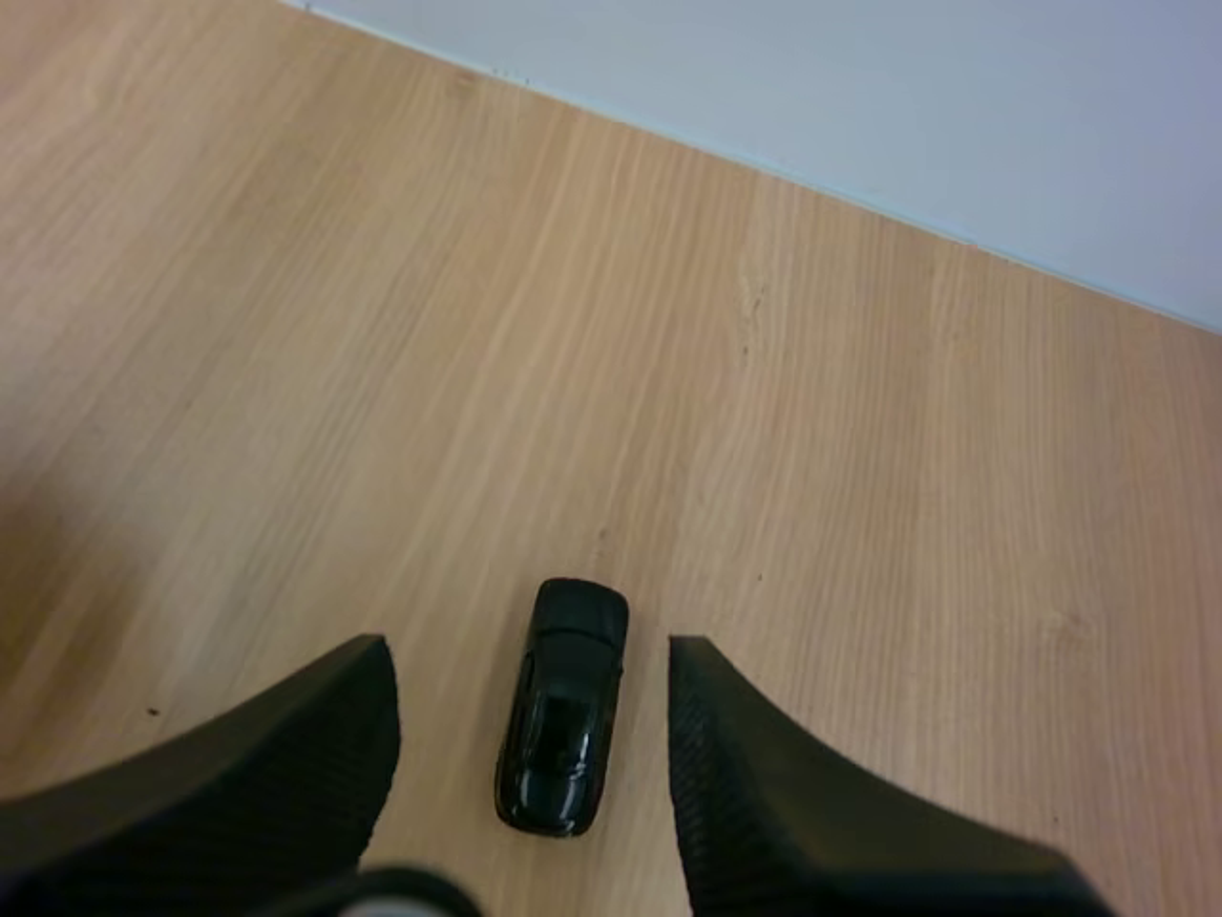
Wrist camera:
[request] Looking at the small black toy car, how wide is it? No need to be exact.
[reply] approximately 3 cm
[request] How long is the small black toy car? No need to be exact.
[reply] approximately 7 cm
